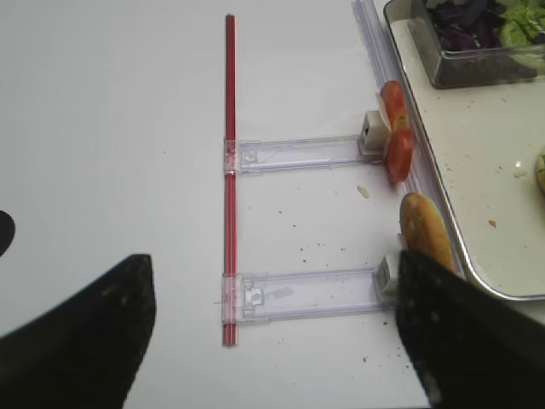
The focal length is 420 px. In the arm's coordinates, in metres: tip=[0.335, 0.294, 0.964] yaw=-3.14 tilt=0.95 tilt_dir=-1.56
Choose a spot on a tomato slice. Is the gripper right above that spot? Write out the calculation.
Tomato slice: pixel (400, 149)
Going straight down, the gripper lands at: (275, 385)
Offset right in the picture ≈ 0.104 m
Offset up in the picture ≈ 0.166 m
Picture right, in the arm's axes = (cos(yaw), sin(yaw)) = (cos(-3.14), sin(-3.14)) = (-1.000, -0.002)
Picture up, in the arm's axes = (-sin(yaw), cos(yaw)) = (0.002, -1.000)
Move = offset right × picture right + offset up × picture up = 0.104 × (-1.000, -0.002) + 0.166 × (0.002, -1.000) = (-0.104, -0.166) m
Goal = tip + move = (0.335, 0.294) + (-0.104, -0.166) = (0.231, 0.128) m
Length of the move = √((-0.104)² + (-0.166)²) = 0.196 m
Lined up (within 0.02 m)? 0.196 ≥ 0.02, so no
